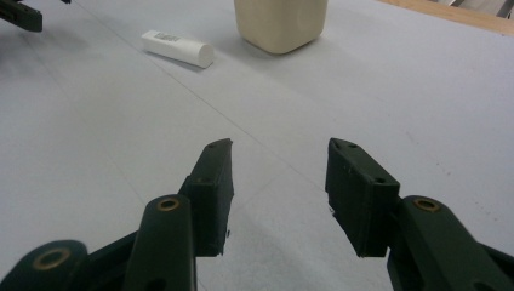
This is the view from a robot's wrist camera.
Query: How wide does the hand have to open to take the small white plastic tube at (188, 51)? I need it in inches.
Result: 0.9in.
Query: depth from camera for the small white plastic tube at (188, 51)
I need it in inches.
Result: 10.5in.
